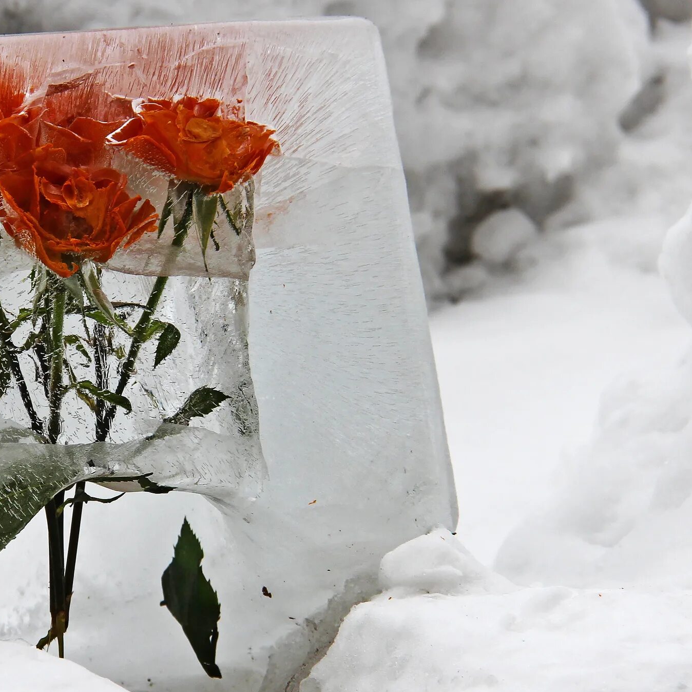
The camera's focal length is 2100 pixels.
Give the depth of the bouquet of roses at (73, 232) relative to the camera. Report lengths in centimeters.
Approx. 70.8 centimeters.
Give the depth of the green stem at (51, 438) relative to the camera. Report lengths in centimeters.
Approx. 75.5 centimeters.
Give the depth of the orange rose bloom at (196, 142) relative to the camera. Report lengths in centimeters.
Approx. 71.8 centimeters.
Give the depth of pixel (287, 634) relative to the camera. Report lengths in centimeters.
Approx. 79.1 centimeters.
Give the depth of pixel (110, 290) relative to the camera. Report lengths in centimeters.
Approx. 74.9 centimeters.
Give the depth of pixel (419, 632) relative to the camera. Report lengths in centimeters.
Approx. 71.7 centimeters.
